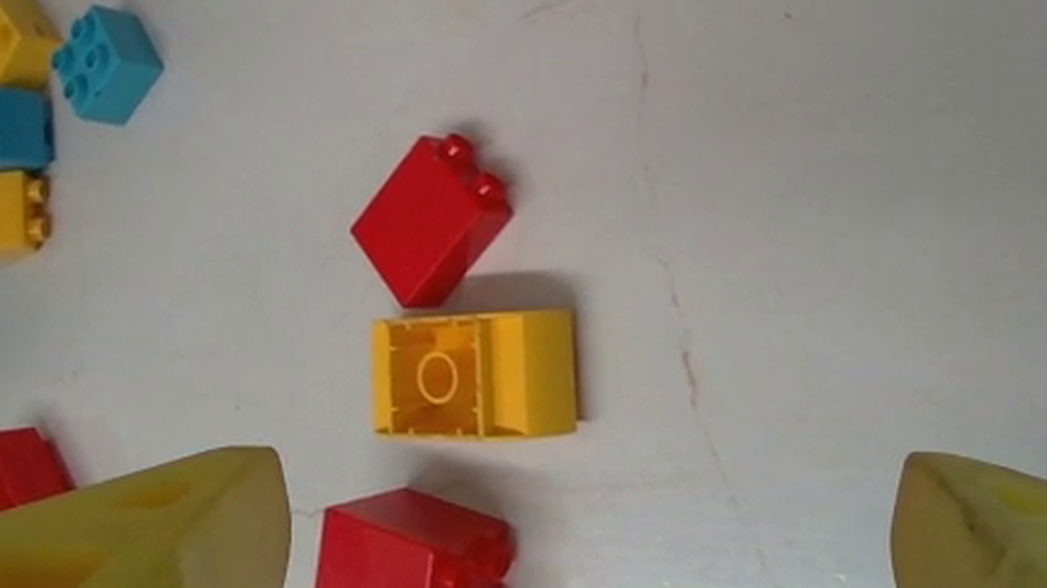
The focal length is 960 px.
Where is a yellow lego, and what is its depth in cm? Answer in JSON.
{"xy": [472, 375], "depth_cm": 24.7}
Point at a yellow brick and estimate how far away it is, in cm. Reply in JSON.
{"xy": [8, 40], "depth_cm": 38.5}
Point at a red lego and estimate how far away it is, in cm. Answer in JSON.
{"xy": [414, 567], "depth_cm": 23.4}
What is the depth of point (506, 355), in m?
0.240
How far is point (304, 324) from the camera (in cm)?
30.6
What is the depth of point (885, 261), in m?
0.213
